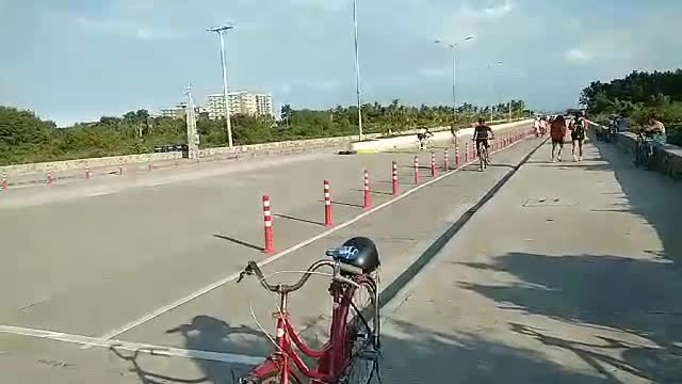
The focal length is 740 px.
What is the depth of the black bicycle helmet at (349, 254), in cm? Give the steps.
Edges: (329, 248), (376, 269)
True size ≈ 35.3 cm
Size in the image = sqrt((376 - 329)^2 + (269 - 248)^2) = 51 px
Depth = focal length * true size / size in the image = 740 * 35.3 / 51 = 512.2 cm
